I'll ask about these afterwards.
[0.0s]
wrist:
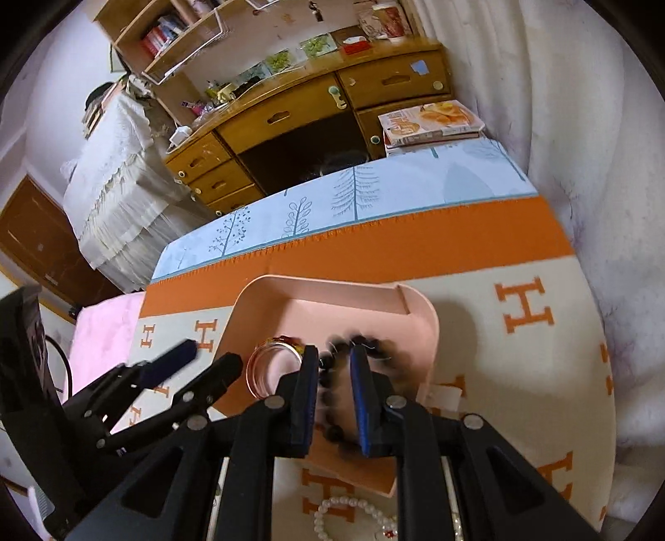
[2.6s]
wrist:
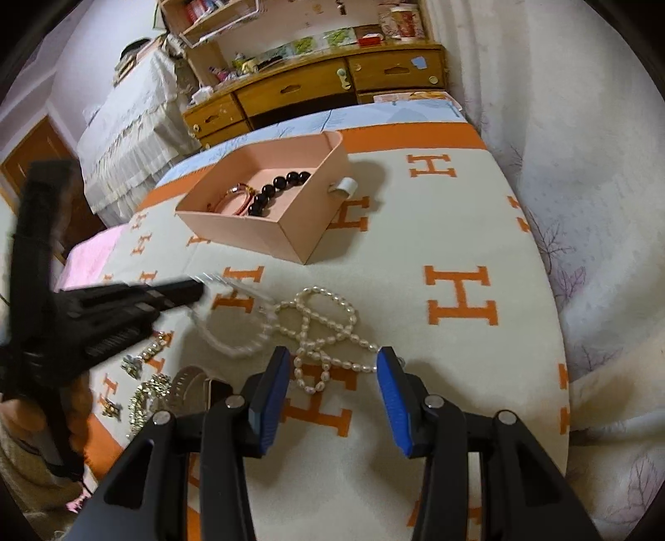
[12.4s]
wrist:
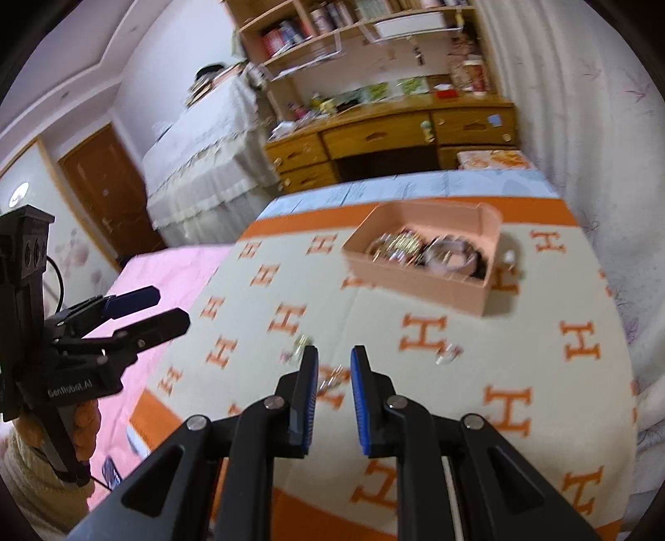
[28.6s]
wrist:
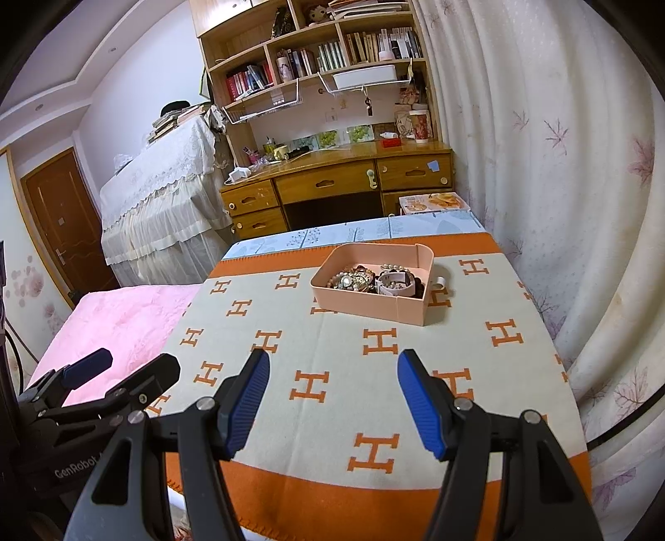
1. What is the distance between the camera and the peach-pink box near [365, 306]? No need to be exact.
Around 0.36 m
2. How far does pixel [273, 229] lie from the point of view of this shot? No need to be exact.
Around 1.33 m
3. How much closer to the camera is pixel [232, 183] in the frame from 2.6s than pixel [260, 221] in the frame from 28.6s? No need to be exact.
1.01 m
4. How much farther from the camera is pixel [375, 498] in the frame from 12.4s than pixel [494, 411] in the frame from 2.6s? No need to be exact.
0.04 m
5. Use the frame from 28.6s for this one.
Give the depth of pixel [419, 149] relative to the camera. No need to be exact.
Around 0.95 m
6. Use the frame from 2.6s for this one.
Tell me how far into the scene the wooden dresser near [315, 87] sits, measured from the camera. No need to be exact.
Around 0.76 m
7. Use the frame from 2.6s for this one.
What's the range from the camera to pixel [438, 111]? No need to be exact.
Around 0.30 m
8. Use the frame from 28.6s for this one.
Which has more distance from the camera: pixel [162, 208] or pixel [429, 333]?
Pixel [162, 208]
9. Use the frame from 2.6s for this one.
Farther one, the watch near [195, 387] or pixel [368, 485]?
The watch near [195, 387]
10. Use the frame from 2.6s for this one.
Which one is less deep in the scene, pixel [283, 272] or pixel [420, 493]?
Pixel [420, 493]
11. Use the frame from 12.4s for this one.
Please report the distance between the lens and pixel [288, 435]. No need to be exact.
Around 0.07 m
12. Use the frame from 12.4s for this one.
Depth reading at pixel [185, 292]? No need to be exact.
Around 0.77 m
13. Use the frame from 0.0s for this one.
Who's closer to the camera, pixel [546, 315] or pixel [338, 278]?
Pixel [546, 315]
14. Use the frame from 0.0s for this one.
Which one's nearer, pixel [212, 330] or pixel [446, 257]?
Pixel [446, 257]
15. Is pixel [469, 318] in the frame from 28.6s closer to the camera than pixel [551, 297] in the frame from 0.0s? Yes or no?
No
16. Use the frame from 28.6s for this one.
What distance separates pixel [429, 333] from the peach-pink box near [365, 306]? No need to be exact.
Around 0.10 m
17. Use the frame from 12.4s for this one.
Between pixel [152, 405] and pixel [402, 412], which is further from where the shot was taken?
Pixel [152, 405]
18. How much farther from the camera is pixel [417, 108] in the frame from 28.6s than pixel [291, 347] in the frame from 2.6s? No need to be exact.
0.95 m
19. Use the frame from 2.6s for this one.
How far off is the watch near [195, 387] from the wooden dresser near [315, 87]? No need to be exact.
Around 1.03 m
